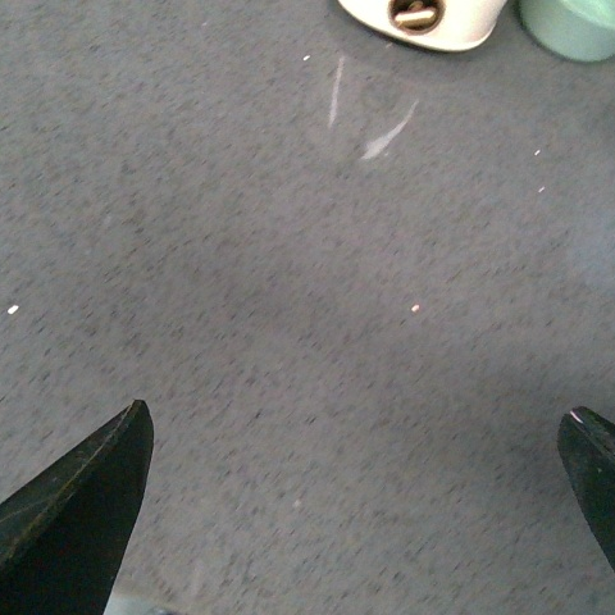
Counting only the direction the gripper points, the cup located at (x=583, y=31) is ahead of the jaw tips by 37 centimeters.
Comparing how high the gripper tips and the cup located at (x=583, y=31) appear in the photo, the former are lower.
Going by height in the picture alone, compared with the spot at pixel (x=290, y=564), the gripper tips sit higher.
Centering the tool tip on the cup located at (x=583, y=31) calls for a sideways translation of 21 centimeters to the right.
